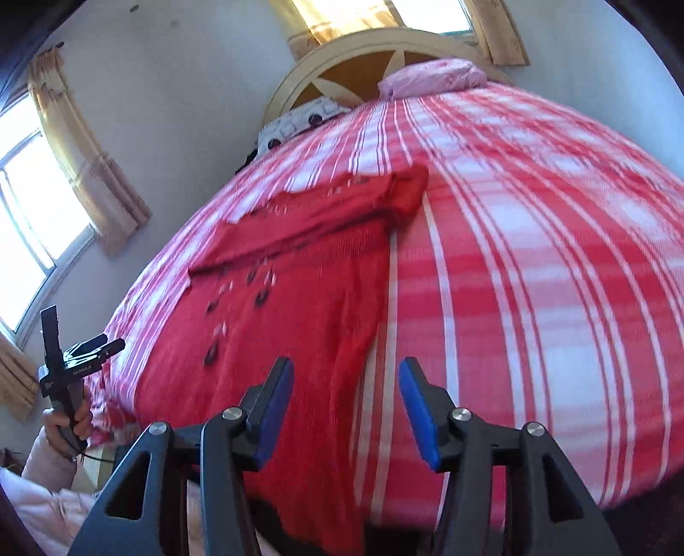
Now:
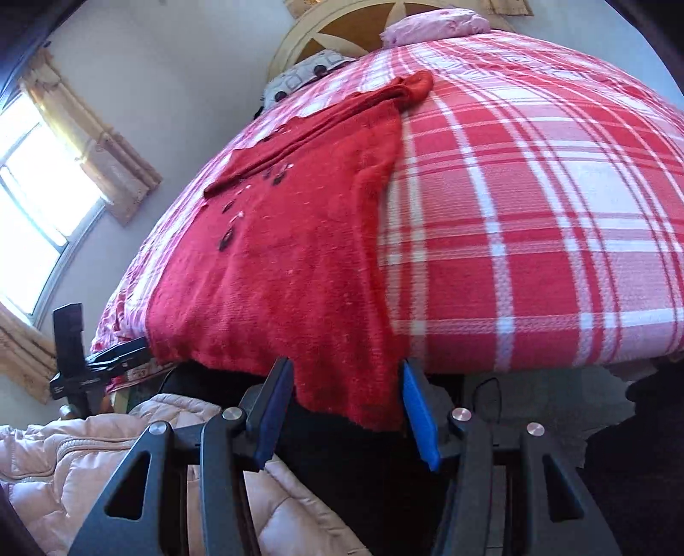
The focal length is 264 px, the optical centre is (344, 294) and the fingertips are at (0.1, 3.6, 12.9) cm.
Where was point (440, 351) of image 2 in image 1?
[394, 515]
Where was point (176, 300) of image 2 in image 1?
[166, 403]
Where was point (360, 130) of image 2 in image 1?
[346, 262]
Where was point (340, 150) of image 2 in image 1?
[325, 288]
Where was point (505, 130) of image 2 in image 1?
[495, 297]
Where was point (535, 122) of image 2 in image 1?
[529, 282]
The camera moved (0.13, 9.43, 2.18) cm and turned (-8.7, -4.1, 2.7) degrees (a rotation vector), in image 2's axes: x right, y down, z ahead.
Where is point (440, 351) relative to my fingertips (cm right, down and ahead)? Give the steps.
Match in image 1: (394, 515)
Lens distortion: too large to triangulate
Estimated depth ≈ 11.5 cm
Right of the camera ≈ 4.5 cm
Down from the camera ≈ 2.6 cm
Offset = (right, down, depth) − fingertips = (4.5, 2.6, 11.5) − (0.1, 3.6, 12.9) = (4.4, -1.0, -1.4) cm
Is that point where the fingertips would close? maybe
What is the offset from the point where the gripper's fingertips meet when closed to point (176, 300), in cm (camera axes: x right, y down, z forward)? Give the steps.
Match in image 1: (166, 403)
Lens distortion: too large to triangulate
Estimated depth ≈ 25.2 cm
Right of the camera ≈ -18.8 cm
Down from the camera ≈ 0.7 cm
Offset = (right, down, depth) − fingertips = (-18.8, 0.7, 25.2) − (0.1, 3.6, 12.9) = (-18.9, -2.9, 12.3) cm
Is that point where the fingertips would close? no
